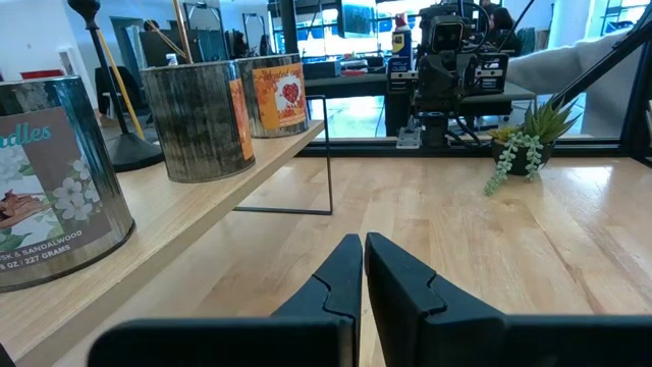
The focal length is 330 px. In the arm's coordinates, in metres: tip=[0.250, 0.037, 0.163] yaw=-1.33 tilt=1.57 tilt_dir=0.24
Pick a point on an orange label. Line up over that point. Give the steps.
Orange label: pixel (279, 80)
Going straight down, the gripper lands: below the image
Offset right in the image ≈ -0.060 m
Offset up in the image ≈ 0.283 m
Image right, in the arm's axes = (cos(yaw), sin(yaw)) = (cos(-1.33), sin(-1.33)) = (0.238, -0.971)
Image up, in the arm's axes = (-sin(yaw), cos(yaw)) = (0.971, 0.238)
Move = offset right × image right + offset up × image up = -0.060 × (0.238, -0.971) + 0.283 × (0.971, 0.238) = (0.261, 0.126) m
Goal = tip + move = (0.250, 0.037) + (0.261, 0.126) = (0.511, 0.163) m
Distance to move = √(0.261² + 0.126²) = 0.290 m
Lined up already (within 0.02 m)? 0.290 ≥ 0.02, so no
